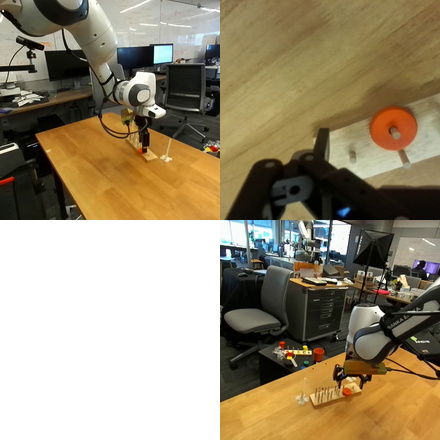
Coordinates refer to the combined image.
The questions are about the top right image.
the disk at pixel (380, 128) camera depth = 18.7 centimeters
the disk at pixel (380, 128) est. width = 3.9 centimeters
